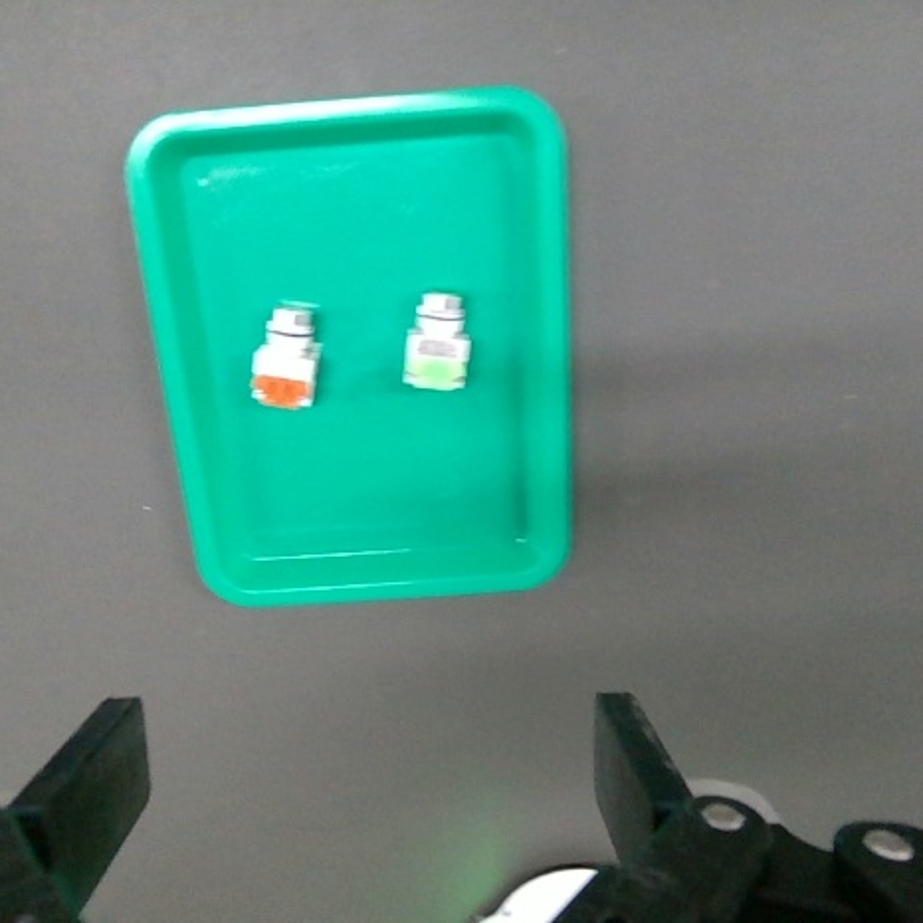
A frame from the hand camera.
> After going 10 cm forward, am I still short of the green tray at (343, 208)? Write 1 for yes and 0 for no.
1
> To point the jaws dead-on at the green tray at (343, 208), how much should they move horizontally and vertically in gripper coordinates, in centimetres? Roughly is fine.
left by 4 cm, then up by 19 cm
